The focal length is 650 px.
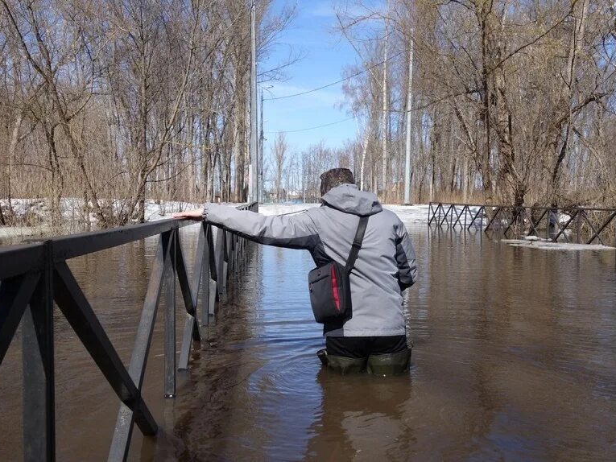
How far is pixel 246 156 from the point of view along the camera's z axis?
4580cm

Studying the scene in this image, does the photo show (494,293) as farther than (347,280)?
Yes

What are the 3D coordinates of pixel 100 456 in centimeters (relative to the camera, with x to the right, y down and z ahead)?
(-108, 117, 335)

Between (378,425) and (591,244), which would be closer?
(378,425)

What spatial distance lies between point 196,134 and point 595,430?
40.3 metres

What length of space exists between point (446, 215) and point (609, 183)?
6.48 metres

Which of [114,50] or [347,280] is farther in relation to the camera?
[114,50]

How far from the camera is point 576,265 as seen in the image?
12782 mm

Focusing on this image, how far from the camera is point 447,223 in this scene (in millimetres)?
27572

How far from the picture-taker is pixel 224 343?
5.94 m

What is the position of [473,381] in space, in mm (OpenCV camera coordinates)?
(1219, 1109, 4816)

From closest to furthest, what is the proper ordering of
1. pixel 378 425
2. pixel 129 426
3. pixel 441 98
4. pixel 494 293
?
pixel 129 426 → pixel 378 425 → pixel 494 293 → pixel 441 98

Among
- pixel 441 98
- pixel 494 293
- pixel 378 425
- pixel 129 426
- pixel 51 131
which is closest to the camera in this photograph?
pixel 129 426

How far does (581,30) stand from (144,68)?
44.2 feet

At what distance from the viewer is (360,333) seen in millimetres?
4344

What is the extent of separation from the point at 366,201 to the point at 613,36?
17.8m

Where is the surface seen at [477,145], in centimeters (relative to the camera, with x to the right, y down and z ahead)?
(763, -385, 2930)

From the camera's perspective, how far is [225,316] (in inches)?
287

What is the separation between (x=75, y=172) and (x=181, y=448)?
13.7 meters

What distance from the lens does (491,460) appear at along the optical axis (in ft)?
11.0

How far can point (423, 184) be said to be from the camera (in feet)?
181

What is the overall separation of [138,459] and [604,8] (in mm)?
20702

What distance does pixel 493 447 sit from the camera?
11.6ft
